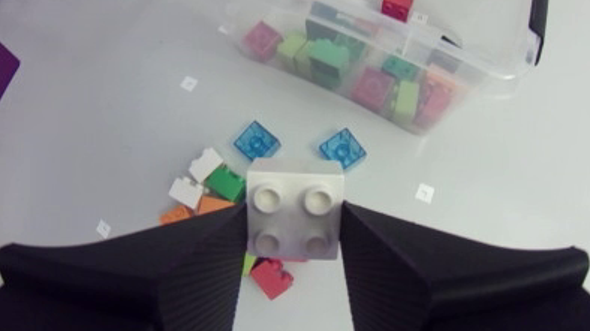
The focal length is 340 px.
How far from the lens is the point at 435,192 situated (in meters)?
0.307

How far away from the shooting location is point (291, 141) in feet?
1.112

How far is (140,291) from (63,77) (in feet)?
1.672

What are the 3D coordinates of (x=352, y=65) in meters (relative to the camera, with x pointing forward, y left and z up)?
(0.248, -0.044, 0.076)

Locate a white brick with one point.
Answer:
(294, 217)

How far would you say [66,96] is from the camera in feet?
1.319

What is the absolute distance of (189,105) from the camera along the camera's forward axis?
366 mm

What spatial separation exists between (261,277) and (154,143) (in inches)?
7.59

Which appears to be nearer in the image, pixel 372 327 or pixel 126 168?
pixel 372 327

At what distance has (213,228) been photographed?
3.18 inches

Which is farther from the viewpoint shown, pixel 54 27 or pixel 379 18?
pixel 54 27

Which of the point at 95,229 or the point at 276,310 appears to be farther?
the point at 95,229

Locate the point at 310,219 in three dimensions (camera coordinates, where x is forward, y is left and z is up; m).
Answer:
(0.112, -0.005, -0.018)

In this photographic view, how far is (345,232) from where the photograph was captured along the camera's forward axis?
4.22 inches

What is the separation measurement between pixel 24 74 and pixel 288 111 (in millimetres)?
475

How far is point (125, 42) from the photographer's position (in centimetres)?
40.7

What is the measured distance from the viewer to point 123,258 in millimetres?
56

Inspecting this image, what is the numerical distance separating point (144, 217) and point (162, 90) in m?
0.150
